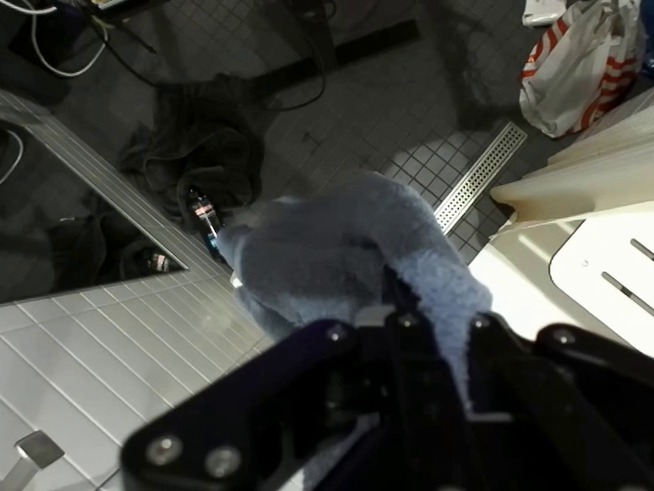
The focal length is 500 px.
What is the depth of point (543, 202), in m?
1.25
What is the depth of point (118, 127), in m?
1.76
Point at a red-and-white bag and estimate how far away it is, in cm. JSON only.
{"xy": [583, 63], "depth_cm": 138.7}
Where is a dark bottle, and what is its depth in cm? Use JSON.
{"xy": [201, 206], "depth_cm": 158.3}
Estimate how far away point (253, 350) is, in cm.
119.7
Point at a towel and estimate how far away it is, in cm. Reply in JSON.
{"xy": [310, 258], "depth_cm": 19.9}
